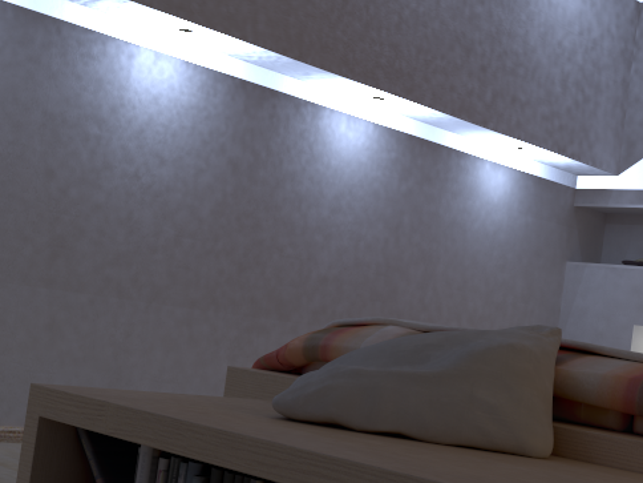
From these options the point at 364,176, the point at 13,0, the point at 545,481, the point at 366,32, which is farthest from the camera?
the point at 364,176

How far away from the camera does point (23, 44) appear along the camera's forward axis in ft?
11.7

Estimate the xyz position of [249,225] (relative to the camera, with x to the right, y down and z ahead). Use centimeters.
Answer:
(-26, -6, 425)

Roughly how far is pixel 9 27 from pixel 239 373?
1479mm

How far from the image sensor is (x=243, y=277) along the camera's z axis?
13.9 ft

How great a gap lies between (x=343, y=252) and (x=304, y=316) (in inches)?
12.3

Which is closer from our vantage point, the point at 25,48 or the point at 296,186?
the point at 25,48

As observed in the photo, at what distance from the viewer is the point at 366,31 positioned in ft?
14.1

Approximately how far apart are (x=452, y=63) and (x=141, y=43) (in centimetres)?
135

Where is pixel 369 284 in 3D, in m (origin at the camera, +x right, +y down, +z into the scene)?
(0.19, 0.17, 4.71)

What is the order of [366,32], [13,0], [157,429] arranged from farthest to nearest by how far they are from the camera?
[366,32] > [13,0] > [157,429]

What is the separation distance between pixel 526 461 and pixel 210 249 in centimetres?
237

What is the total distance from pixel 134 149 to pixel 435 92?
4.27 ft

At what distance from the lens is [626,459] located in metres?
1.97

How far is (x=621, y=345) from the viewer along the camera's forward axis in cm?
541

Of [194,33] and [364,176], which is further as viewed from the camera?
[364,176]

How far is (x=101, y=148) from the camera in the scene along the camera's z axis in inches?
149

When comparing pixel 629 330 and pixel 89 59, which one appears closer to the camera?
pixel 89 59

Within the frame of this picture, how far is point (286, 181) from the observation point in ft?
14.3

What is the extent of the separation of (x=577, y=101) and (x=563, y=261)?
81 cm

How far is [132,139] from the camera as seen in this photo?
12.7 ft

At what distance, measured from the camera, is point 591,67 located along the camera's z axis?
5.36 metres

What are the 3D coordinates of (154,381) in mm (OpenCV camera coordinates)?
(-565, 473, 3979)
